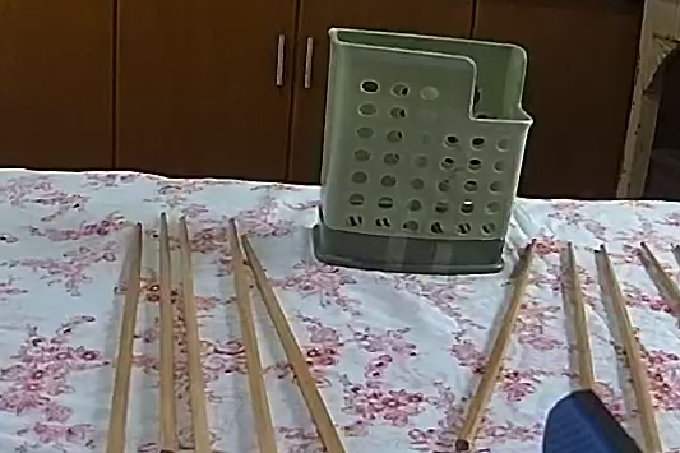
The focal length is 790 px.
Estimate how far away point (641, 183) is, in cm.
158.0
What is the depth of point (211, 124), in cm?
167.2
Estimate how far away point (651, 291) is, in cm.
47.6
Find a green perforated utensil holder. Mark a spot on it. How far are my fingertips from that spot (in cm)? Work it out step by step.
Where the fingertips would meet: pixel (221, 392), depth: about 13.1 cm
Green perforated utensil holder: pixel (428, 123), depth: about 46.2 cm
Ahead = object depth - fingertip depth = 46.2 - 13.1 = 33.1 cm
Right of the fingertips: about 12.4 cm
Down from the fingertips: about -7.4 cm
Straight-line distance = sqrt(ahead^2 + right^2 + down^2) = sqrt(33.1^2 + 12.4^2 + (-7.4)^2) = 36.1 cm
